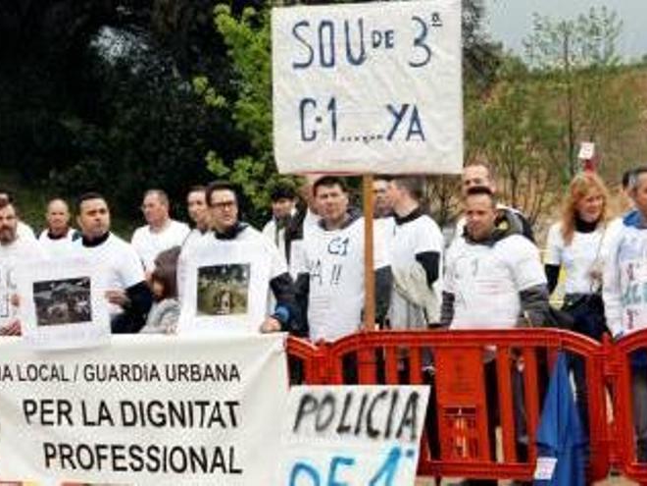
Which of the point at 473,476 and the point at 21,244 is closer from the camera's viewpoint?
the point at 473,476

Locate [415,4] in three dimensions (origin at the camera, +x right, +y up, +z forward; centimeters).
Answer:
(47, 122, 1445)

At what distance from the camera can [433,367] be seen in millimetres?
14182

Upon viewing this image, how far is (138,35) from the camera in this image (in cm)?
7596

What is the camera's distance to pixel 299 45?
49.0 ft

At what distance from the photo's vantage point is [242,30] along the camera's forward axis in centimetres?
5808

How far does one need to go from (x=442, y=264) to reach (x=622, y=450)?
394cm

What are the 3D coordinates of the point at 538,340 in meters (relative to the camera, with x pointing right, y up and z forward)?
(1.03, -0.47, 13.54)

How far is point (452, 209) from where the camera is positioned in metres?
68.8

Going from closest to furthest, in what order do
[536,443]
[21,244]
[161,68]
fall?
[536,443] → [21,244] → [161,68]

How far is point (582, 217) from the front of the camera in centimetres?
1770

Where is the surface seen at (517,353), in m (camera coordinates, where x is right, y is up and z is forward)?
(0.95, -0.54, 13.79)

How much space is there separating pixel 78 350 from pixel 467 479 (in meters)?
2.41

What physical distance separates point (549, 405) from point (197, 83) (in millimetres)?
50940

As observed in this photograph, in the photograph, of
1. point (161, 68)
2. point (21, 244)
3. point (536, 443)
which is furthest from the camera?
point (161, 68)

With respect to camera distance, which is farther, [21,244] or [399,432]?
[21,244]

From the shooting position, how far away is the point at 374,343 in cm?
1430

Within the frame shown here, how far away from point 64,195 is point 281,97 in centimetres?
5687

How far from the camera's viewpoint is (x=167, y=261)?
17.5m

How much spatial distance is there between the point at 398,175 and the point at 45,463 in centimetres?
256

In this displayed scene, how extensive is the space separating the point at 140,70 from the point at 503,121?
9727mm

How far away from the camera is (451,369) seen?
1403 cm

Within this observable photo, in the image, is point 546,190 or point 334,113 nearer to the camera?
point 334,113
